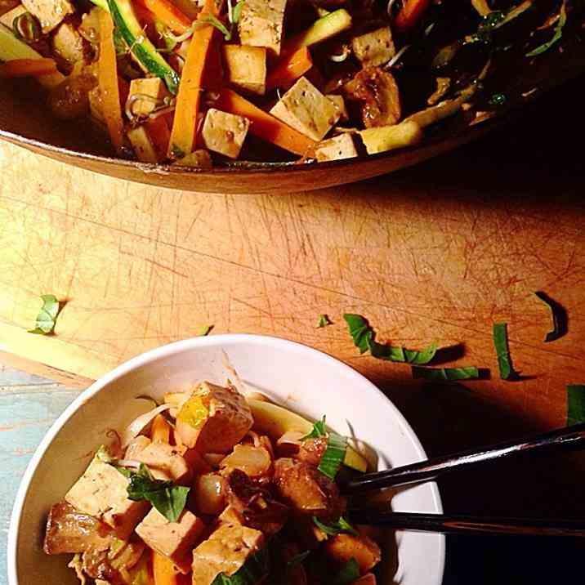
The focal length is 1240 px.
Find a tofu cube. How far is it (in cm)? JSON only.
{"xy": [107, 498], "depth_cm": 44.8}
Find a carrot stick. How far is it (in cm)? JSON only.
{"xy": [110, 82], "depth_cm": 48.6}
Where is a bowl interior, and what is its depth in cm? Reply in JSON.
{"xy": [181, 371], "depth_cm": 47.5}
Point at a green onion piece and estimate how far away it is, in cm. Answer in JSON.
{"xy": [445, 373], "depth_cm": 50.2}
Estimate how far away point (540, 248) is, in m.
0.517
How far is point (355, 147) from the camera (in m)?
0.481
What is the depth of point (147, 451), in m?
0.452
